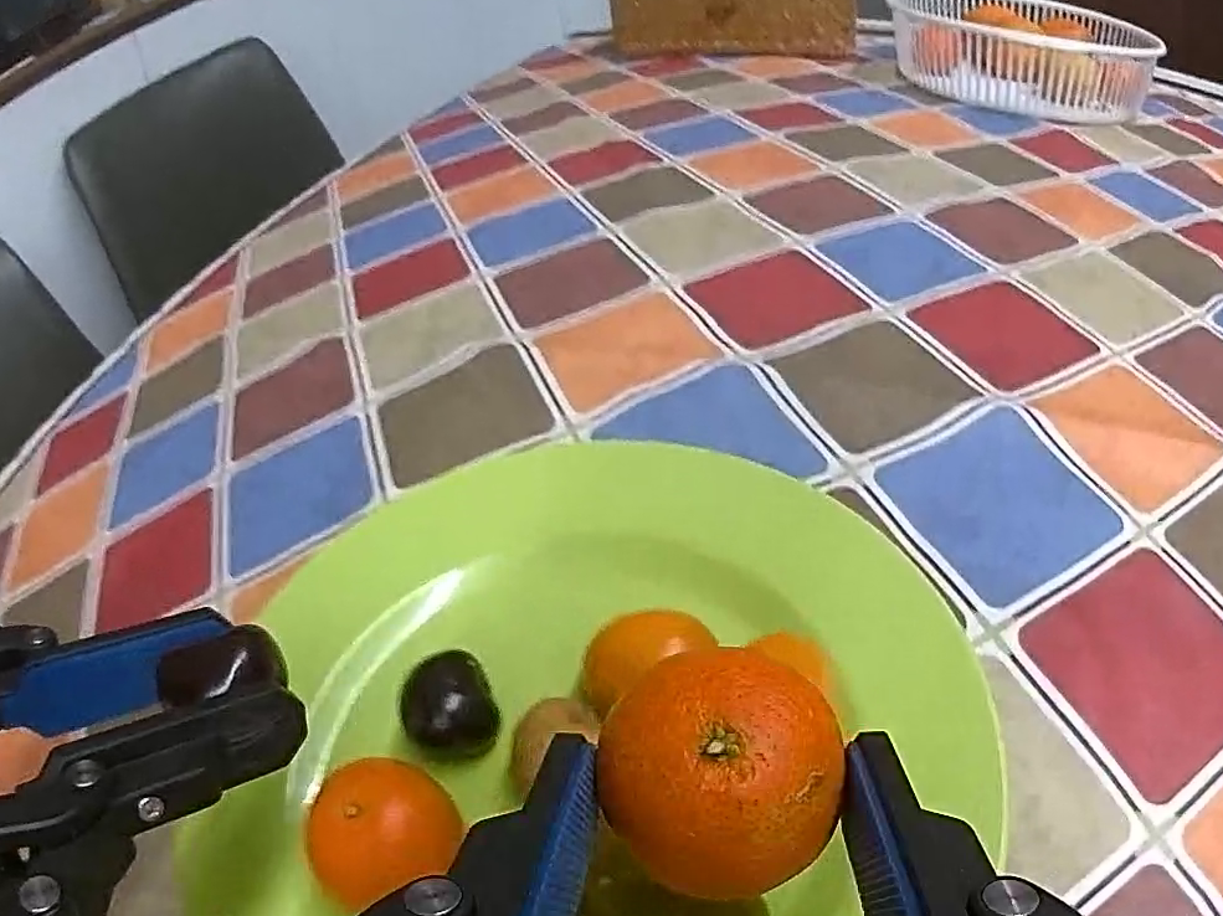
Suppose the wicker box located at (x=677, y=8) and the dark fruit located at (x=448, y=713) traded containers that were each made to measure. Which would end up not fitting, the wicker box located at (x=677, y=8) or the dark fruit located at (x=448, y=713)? the wicker box
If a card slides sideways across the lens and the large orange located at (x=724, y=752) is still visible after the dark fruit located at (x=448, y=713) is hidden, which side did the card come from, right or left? left
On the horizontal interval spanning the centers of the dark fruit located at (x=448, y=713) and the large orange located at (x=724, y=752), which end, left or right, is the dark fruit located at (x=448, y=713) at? left
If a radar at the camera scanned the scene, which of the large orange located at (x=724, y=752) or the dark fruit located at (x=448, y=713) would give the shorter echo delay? the large orange
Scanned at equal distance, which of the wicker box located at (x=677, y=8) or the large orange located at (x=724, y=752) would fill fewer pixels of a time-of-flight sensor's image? the large orange
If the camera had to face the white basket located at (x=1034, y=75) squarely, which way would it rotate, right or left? right
